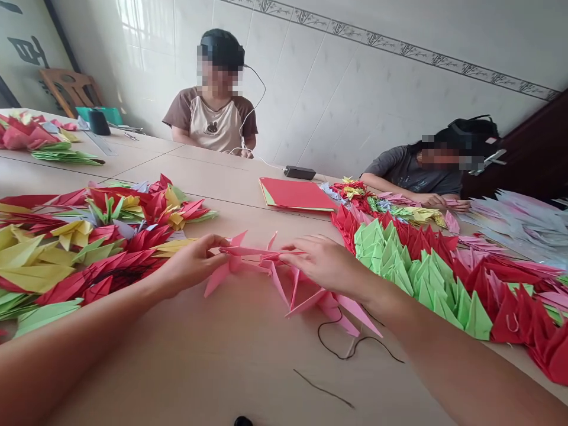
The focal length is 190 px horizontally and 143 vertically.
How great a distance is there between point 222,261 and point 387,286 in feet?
0.687

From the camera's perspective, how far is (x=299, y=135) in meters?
1.788

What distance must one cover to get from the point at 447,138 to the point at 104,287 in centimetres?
137.6

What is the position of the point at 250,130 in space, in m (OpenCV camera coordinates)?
(-0.202, -0.651, 1.097)

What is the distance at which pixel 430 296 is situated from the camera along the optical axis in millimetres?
377

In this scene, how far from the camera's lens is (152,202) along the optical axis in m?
0.378

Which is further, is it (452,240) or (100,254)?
(452,240)

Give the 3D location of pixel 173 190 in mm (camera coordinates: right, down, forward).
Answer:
(-276, -75, 436)

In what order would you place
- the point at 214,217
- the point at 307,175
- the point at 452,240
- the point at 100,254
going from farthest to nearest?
the point at 307,175 > the point at 452,240 > the point at 214,217 > the point at 100,254

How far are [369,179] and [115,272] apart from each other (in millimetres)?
1105

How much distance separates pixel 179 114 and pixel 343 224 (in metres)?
1.037

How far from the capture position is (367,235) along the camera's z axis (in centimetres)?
48.1

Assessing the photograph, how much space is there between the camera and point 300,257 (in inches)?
10.24

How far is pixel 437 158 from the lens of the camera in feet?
3.308

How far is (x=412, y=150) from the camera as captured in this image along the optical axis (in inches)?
44.22

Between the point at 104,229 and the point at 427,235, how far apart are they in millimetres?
748

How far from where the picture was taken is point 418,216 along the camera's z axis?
79.6cm

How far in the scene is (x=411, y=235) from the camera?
53.5cm

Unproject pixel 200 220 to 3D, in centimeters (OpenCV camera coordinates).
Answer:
(-19.3, 2.4, 40.8)

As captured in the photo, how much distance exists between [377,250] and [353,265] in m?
0.234

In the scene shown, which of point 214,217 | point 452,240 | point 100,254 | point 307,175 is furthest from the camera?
point 307,175

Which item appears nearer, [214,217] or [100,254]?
[100,254]
